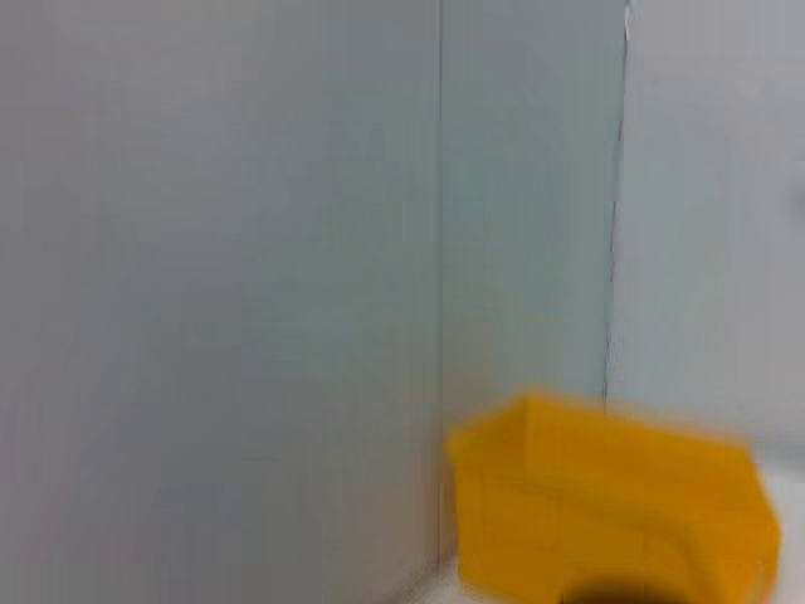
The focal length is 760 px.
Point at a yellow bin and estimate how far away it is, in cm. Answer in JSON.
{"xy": [615, 516], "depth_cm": 52.4}
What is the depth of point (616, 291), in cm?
94.4
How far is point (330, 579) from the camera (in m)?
0.529
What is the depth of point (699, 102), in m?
0.852
